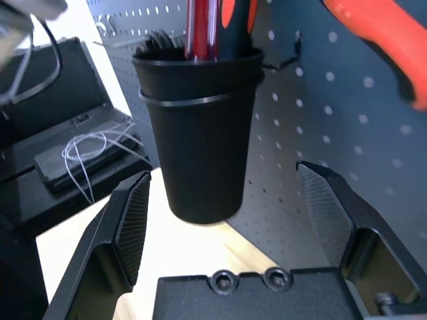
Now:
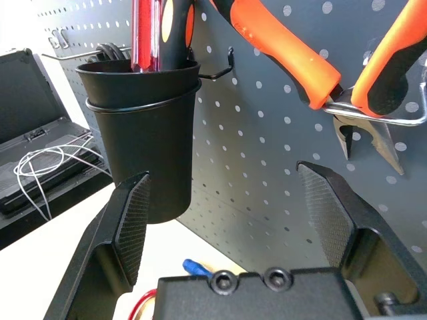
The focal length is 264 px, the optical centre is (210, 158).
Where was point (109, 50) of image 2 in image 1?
[158, 37]
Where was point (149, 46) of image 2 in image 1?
[205, 32]
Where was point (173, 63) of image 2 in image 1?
[233, 51]
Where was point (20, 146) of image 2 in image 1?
[67, 130]
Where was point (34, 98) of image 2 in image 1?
[80, 85]
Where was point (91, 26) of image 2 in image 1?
[140, 12]
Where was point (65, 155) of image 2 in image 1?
[108, 141]
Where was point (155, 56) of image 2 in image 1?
[211, 43]
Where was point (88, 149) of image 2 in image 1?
[129, 136]
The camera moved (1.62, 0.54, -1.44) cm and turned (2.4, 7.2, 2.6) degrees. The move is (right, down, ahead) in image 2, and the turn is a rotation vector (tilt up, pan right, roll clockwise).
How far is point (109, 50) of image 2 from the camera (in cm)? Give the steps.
Match in image 1: (158, 37)
Lens distortion: small
With the camera's turn undone = (158, 37) rotated by (-2.4, -7.2, -2.6) degrees = (118, 50)
Disparity in x = 118 - 109 = 9 px, too small to triangulate
Estimated depth ≈ 32.6 cm
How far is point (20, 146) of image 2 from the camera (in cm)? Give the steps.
Match in image 1: (67, 130)
Lens distortion: small
With the camera's turn undone = (67, 130) rotated by (-2.4, -7.2, -2.6) degrees = (20, 147)
Disparity in y = 147 - 146 = 1 px, too small to triangulate
Estimated depth ≈ 100.5 cm
